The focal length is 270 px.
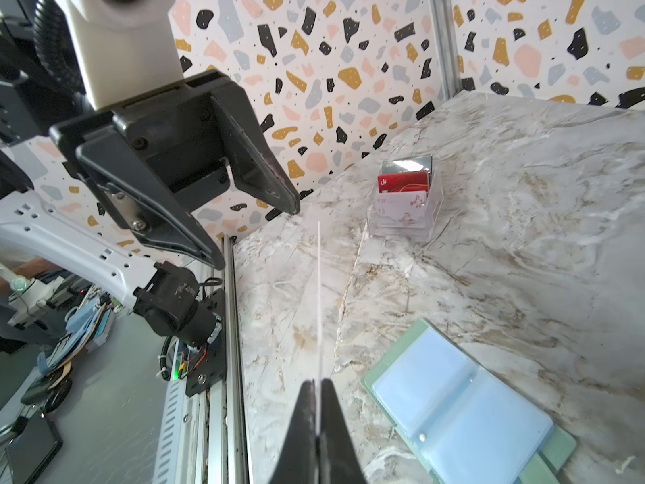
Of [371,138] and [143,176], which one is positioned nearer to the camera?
[143,176]

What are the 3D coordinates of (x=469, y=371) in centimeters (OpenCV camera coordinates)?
(14.6, 12.1, 27.6)

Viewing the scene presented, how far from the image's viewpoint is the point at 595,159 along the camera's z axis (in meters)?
0.387

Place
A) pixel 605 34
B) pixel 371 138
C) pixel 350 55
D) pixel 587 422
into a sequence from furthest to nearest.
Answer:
pixel 371 138, pixel 350 55, pixel 605 34, pixel 587 422

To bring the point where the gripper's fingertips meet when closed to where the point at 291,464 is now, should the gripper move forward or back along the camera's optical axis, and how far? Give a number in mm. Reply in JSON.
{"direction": "back", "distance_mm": 34}

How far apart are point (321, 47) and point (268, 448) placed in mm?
713

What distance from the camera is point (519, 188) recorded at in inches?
16.24

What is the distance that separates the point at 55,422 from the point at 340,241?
0.655 m

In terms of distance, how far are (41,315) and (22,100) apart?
124.9cm

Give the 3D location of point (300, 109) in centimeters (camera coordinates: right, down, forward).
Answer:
(-5.6, -30.9, 66.7)

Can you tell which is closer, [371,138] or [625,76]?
[625,76]

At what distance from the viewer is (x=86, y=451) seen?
1.453ft

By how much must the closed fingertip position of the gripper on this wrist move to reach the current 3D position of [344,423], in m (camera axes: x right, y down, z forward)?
(0.009, -0.003, -0.021)

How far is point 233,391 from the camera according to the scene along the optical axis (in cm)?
39.2

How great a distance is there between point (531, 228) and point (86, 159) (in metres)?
0.451

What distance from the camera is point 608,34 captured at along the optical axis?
0.417 m

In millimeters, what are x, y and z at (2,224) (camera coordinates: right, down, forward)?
(-394, -21, 325)

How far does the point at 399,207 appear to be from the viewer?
17.66 inches

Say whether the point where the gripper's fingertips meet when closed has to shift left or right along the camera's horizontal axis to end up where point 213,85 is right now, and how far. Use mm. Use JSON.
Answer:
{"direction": "left", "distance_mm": 63}

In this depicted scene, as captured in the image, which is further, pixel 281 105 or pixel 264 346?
pixel 281 105

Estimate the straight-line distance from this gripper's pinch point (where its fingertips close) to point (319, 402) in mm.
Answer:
14

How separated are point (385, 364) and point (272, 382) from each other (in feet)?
0.530

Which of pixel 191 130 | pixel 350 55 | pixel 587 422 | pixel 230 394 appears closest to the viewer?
pixel 191 130

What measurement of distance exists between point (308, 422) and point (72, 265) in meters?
0.444

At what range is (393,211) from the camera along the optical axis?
457mm

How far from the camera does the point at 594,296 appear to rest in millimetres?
281

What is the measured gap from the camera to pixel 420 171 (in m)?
0.434
